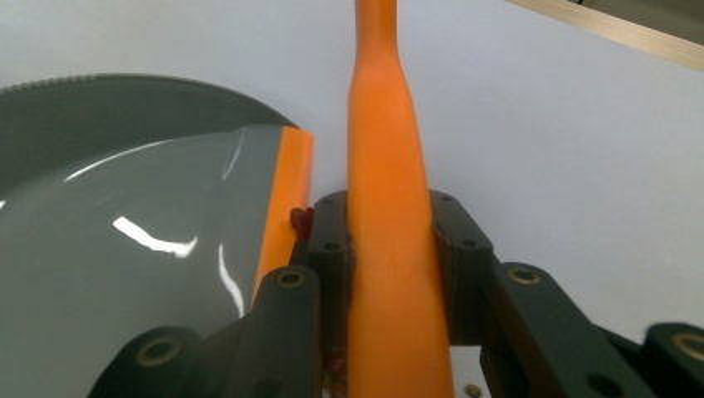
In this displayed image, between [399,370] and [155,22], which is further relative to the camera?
[155,22]

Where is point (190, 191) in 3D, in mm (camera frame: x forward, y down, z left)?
(172, -3, 77)

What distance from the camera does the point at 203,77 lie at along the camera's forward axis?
22.3cm

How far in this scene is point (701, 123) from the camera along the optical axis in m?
0.234

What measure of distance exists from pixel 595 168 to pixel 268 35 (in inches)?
8.91

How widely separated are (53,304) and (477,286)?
15.5cm

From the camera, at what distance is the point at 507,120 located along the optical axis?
0.220 m

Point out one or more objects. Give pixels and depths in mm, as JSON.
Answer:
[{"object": "dustpan", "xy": [125, 232], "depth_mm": 156}]

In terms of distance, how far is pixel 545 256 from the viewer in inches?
6.52

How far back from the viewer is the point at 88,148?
17.9 centimetres

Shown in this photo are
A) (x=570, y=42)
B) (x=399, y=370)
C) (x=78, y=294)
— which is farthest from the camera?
(x=570, y=42)

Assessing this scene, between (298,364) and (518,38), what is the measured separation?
11.95 inches

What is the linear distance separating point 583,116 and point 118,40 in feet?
1.008

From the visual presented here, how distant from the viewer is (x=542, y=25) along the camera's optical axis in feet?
0.962

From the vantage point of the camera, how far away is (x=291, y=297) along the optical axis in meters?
0.065

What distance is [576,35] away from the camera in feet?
0.945

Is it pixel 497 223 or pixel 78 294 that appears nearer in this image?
pixel 78 294

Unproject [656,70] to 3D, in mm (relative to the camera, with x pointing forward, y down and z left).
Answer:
(267, -95, -227)
